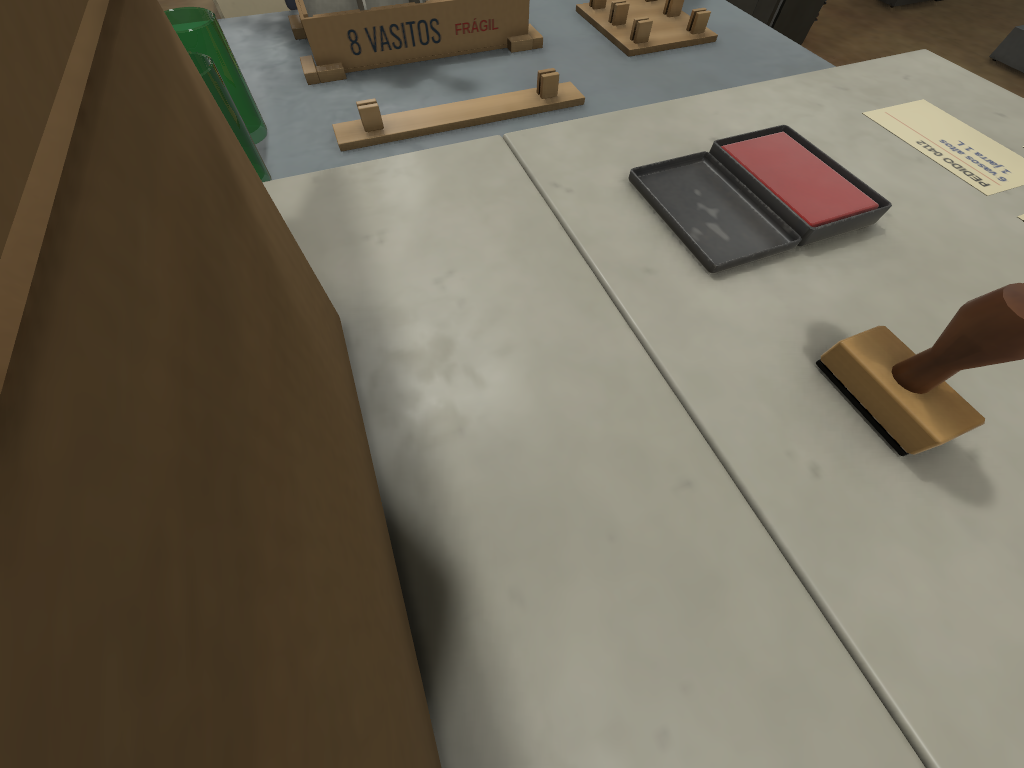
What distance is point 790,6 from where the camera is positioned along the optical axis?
206.4 cm

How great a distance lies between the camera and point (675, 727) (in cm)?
14.3

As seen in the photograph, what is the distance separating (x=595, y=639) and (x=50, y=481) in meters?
0.169

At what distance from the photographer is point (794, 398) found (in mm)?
211

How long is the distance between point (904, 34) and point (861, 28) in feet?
0.878

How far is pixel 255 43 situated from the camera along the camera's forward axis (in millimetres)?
520

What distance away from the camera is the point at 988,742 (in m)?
0.142

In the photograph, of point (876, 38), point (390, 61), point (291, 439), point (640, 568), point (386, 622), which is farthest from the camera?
point (876, 38)

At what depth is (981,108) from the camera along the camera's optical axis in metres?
0.366

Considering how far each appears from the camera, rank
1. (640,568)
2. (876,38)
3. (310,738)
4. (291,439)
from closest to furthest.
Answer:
(310,738) → (291,439) → (640,568) → (876,38)

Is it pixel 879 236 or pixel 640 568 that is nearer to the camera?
pixel 640 568

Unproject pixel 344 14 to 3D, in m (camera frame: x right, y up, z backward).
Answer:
(-0.189, 0.417, -0.441)

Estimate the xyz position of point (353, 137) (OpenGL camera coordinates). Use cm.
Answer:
(-16.3, 25.3, -40.1)

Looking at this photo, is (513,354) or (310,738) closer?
(310,738)

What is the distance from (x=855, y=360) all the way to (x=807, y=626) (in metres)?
0.130

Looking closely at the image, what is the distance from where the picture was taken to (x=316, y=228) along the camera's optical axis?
0.271m

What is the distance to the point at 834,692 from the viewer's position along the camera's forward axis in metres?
0.149

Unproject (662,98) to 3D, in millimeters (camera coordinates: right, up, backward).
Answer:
(179, 340, -465)

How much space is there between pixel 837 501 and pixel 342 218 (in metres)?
0.337

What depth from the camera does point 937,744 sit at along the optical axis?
14.2cm

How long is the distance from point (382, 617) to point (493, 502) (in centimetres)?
6.9

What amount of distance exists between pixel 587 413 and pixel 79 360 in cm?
18.4

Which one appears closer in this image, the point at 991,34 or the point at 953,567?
the point at 953,567
